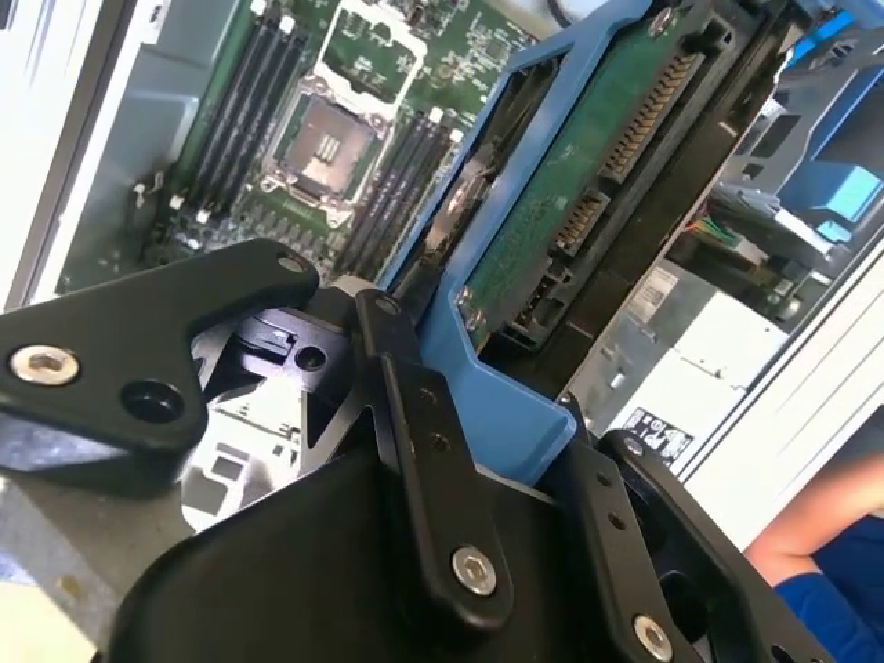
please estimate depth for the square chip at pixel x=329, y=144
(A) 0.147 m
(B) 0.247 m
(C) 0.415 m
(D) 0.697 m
C

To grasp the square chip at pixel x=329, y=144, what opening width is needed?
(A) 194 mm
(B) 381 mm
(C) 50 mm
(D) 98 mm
C

